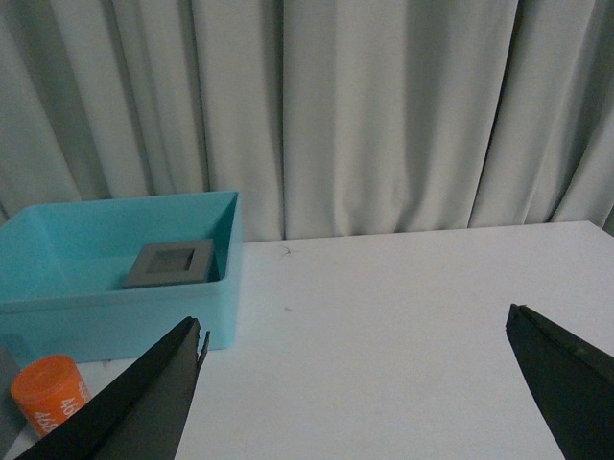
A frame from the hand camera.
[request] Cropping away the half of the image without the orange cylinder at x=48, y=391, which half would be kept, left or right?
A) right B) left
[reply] B)
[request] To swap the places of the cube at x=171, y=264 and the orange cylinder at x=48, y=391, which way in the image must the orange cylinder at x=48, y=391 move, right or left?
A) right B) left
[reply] A)
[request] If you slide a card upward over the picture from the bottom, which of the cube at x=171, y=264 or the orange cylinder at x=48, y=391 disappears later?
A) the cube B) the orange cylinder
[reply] A)
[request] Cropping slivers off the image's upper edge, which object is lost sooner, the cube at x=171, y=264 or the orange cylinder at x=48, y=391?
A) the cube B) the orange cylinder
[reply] A)
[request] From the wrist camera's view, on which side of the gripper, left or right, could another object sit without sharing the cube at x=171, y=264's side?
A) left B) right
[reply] B)
